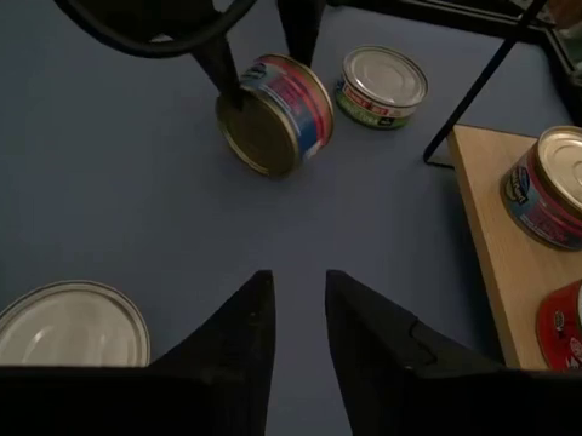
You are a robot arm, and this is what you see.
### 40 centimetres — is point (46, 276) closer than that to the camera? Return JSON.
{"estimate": true}

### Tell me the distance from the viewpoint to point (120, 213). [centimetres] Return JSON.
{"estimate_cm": 28.0}

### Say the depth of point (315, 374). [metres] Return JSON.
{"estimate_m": 0.253}

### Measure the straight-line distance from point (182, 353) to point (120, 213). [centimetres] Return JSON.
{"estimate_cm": 24.4}

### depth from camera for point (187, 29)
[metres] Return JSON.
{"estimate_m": 0.191}

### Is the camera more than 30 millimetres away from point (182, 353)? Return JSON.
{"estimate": true}

